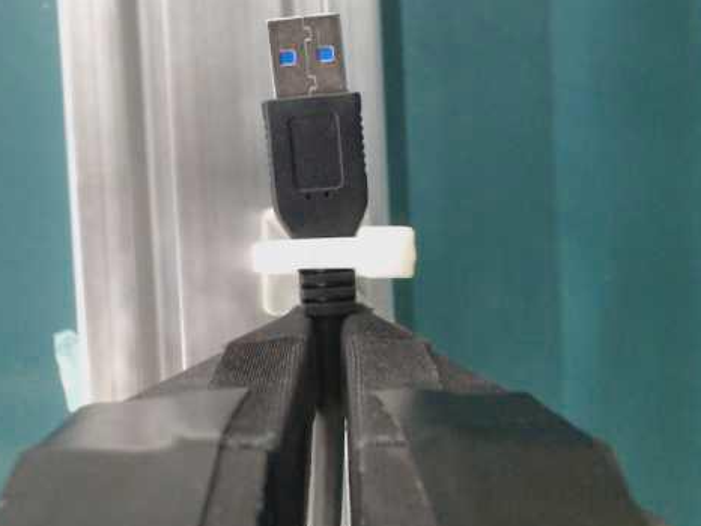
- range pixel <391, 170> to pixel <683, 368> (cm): 8.3
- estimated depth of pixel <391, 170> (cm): 21.6
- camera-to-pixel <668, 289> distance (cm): 22.8
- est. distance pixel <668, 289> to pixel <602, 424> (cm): 3.5
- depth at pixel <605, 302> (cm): 22.5
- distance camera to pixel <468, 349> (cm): 22.0
